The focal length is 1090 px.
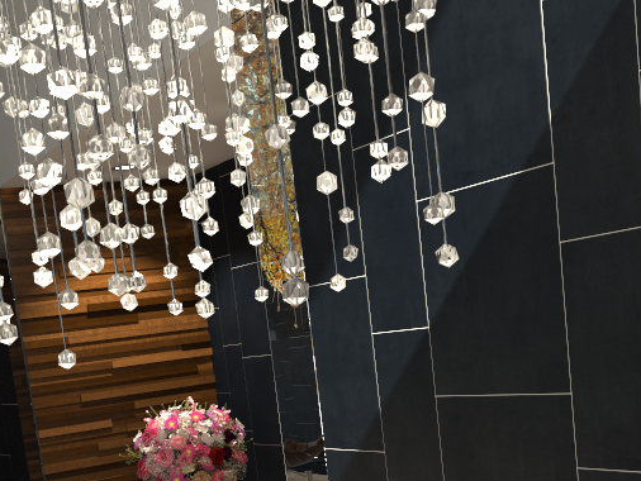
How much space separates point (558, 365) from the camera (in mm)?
2805

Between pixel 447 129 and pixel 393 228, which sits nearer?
pixel 447 129

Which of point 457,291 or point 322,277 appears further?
point 322,277

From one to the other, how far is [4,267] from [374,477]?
4.06 metres

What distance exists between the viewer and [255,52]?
4.02m

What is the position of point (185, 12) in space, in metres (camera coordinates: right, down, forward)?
(-0.52, -0.83, 4.45)

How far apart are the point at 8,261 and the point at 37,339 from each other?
0.51m

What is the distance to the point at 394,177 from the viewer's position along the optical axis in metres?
3.36

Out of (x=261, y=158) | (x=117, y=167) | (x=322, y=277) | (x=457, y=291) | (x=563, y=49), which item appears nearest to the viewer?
(x=563, y=49)

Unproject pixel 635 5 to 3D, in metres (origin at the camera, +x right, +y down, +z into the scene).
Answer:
(0.67, -0.48, 2.60)

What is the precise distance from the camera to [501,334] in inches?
117

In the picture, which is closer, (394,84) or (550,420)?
(550,420)

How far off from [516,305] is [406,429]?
64cm

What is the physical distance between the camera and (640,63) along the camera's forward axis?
258 cm

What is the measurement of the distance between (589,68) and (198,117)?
0.91 metres

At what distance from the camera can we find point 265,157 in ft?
13.1

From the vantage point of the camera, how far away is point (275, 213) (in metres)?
3.97

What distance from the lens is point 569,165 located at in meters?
2.76

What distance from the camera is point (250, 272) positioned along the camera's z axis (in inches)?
271

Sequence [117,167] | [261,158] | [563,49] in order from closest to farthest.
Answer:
[563,49]
[261,158]
[117,167]

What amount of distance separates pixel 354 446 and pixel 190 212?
5.89ft

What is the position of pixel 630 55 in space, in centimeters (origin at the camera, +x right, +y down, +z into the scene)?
(67, -38, 261)

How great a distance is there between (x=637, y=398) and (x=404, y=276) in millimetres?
934
